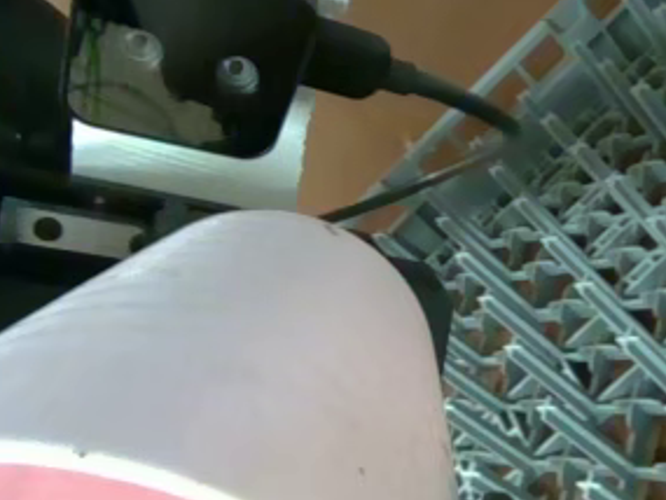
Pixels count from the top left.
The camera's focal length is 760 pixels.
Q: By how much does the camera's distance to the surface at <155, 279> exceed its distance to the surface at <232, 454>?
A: About 3.4 centimetres
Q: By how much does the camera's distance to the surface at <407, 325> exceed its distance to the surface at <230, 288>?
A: About 2.2 centimetres
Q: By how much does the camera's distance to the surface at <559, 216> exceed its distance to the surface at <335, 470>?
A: About 50.2 centimetres
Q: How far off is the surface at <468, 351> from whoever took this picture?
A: About 54.8 centimetres
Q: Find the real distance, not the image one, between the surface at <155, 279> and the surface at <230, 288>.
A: About 1.0 centimetres
